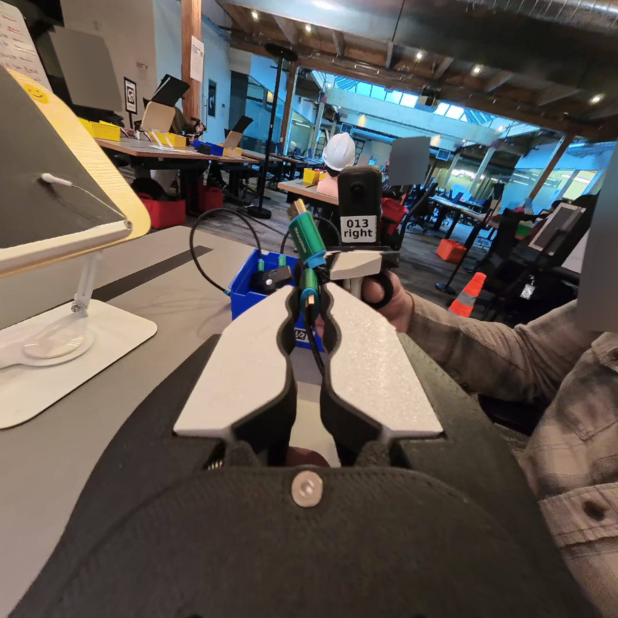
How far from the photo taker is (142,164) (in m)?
2.105

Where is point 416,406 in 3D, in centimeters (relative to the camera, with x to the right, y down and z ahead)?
(2.8, 2.6, 6.8)

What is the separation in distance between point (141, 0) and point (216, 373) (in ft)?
25.968

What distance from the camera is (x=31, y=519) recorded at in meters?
0.226

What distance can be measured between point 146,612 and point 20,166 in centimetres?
45.1

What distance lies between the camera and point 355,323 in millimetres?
98

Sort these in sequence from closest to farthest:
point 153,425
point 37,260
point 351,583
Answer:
point 351,583, point 153,425, point 37,260

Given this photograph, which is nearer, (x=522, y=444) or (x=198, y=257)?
(x=522, y=444)

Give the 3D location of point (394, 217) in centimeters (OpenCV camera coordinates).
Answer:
(80.3, -85.4, 242.7)

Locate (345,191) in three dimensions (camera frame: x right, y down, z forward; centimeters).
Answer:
(3.9, -12.4, 27.5)

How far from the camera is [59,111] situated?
364 mm

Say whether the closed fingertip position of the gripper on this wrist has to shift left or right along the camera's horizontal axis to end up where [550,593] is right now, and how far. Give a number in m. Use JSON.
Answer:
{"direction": "right", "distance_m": 0.037}

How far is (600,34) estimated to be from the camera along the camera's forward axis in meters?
2.849

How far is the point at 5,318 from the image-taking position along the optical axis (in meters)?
0.400

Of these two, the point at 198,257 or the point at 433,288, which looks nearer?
the point at 198,257

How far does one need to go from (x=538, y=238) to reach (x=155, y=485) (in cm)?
238.7

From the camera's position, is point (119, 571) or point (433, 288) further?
point (433, 288)

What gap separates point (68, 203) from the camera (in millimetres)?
324

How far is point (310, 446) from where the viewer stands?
0.340 metres

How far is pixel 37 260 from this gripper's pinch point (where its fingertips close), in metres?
0.314

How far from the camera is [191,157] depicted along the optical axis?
240.8cm

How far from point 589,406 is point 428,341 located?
0.547 ft

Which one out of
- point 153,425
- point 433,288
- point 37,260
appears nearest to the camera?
point 153,425

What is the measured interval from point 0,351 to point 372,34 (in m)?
4.782

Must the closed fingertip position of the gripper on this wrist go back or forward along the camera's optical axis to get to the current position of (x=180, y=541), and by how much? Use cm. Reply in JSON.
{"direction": "back", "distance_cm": 10.0}

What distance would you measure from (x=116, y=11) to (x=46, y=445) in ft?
26.478

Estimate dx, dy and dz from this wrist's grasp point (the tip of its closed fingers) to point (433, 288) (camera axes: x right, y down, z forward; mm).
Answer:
(1466, -231, 2922)
